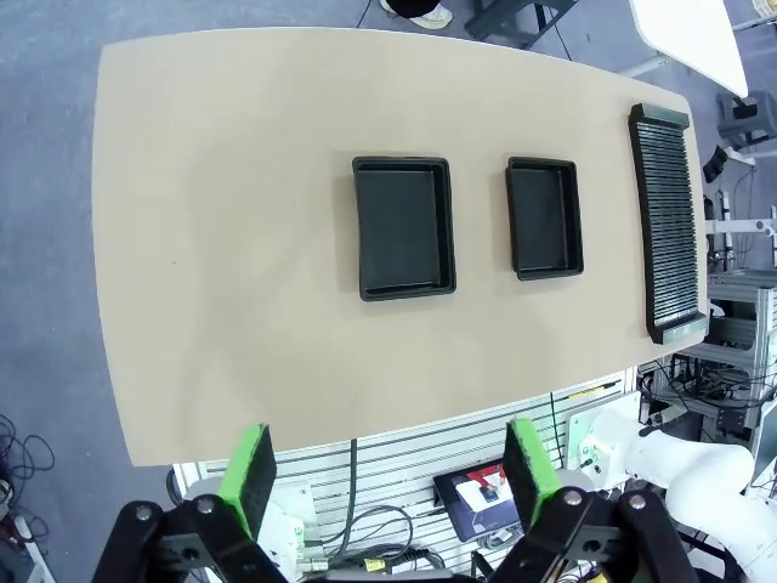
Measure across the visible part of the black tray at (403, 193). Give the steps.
Real size ≈ 18.9 cm
Opposite edges: (400, 158), (408, 296)
Size in pixels = √((408 - 400)² + (296 - 158)²) = 138 px
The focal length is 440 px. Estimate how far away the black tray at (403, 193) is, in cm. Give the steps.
Distance from the camera = focal length × real size / size in pixels = 440 × 18.9 / 138 = 60.3 cm
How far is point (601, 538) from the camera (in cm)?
9.1
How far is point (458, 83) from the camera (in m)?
0.614
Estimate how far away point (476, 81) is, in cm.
62.4
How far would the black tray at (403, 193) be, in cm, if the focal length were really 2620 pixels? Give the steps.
Distance from the camera = focal length × real size / size in pixels = 2620 × 18.9 / 138 = 358.8 cm
